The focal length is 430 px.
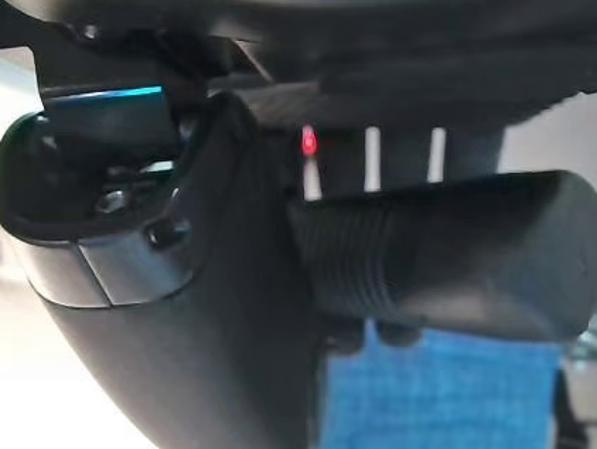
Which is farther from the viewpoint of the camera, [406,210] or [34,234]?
[406,210]

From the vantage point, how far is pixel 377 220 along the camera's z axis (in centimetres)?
8.8

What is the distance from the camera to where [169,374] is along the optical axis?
0.225 feet

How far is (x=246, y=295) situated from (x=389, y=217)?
35 mm

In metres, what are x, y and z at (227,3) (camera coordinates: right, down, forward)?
(-0.007, -0.024, 0.050)

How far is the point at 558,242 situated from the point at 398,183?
4.9 cm

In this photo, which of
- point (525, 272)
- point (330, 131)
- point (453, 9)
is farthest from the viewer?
point (330, 131)

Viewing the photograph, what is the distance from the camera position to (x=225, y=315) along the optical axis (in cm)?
6.6

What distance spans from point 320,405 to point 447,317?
1.46 inches

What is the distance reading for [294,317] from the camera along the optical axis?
0.080 metres

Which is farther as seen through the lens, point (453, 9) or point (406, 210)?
point (406, 210)

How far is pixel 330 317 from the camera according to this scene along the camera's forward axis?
0.308 feet

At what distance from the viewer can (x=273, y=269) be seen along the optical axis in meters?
0.074

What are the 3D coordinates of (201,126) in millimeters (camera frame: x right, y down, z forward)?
(-13, -13, 64)

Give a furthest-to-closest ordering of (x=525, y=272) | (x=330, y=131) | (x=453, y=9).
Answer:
(x=330, y=131)
(x=525, y=272)
(x=453, y=9)

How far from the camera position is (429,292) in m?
0.079

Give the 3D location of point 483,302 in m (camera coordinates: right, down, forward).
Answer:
(0.034, 0.014, 0.075)

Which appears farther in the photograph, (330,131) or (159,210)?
(330,131)

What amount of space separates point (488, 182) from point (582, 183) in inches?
0.70

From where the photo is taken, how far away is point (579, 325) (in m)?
0.080

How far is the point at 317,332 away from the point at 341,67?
53mm

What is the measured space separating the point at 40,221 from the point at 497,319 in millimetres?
74

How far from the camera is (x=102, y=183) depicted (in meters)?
0.065
